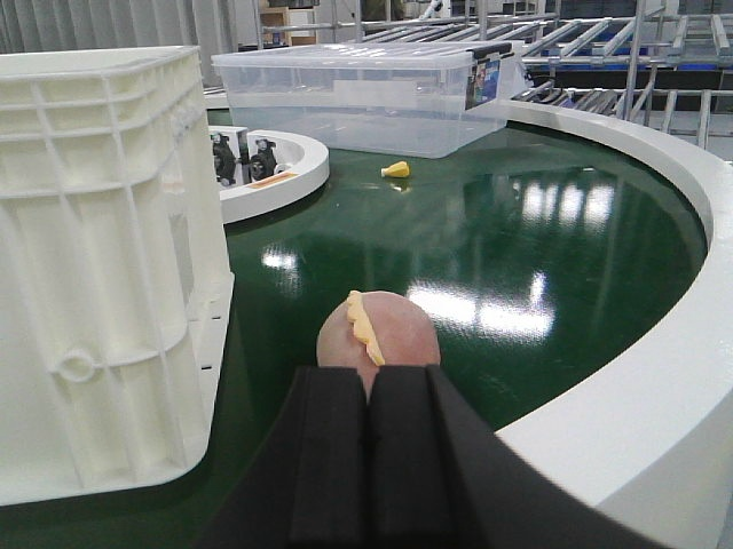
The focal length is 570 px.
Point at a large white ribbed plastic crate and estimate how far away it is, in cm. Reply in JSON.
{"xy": [414, 100], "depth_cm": 104.4}
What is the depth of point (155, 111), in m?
0.29
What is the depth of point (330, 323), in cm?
34.4
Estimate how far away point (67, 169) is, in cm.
25.4
